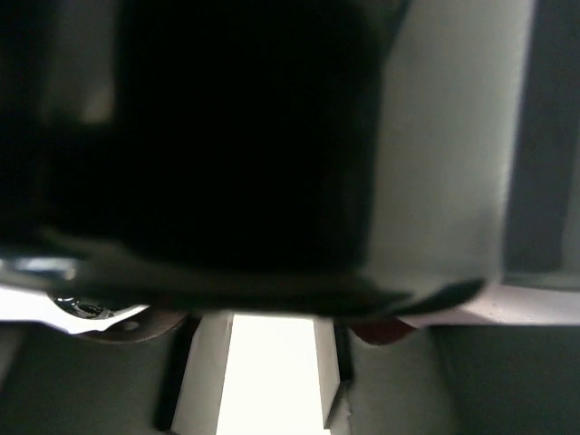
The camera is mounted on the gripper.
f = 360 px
Estimate how far from the lens the spot at pixel (198, 420) is. Give it in centimeters. Digits only.
=> 8.7
Estimate the camera's range to the spot at pixel (377, 377). Give it in centimeters. Digits only.
=> 5.1
How far off is the spot at pixel (247, 364) from whoever took this picture in centimeters? Digits only.
=> 19.7
Give me the depth of the spot at pixel (236, 356). Give it in centimeters. Digits only.
=> 20.4
does the camera sit more than 30 cm from the spot at pixel (234, 371)
Reply YES or NO.
=> NO.
